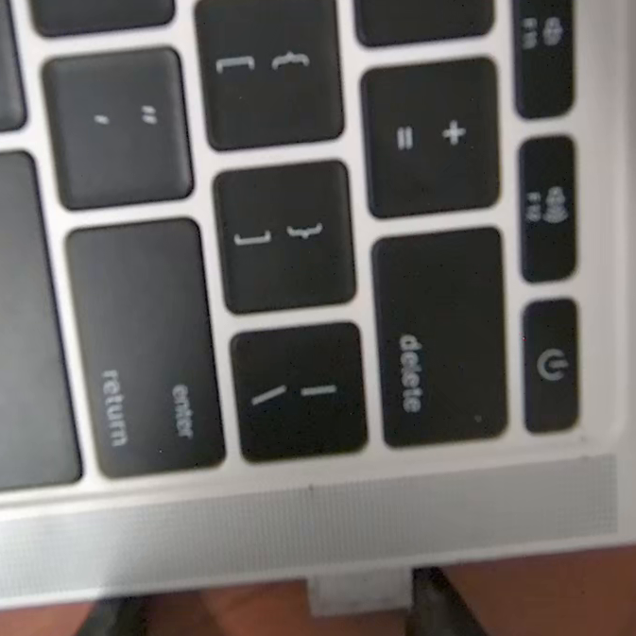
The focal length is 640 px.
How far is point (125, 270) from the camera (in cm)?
8.0
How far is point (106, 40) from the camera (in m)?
0.08
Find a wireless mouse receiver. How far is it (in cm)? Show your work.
Location: (359, 593)
Edge pixels: (307, 598), (410, 587)
Size in pixels = sqrt((410 - 307)^2 + (598 - 587)^2) = 104 px
Actual size ≈ 1.4 cm
Depth = focal length * actual size / size in pixels = 640 * 1.4 / 104 = 8.6 cm
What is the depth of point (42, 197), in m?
0.08
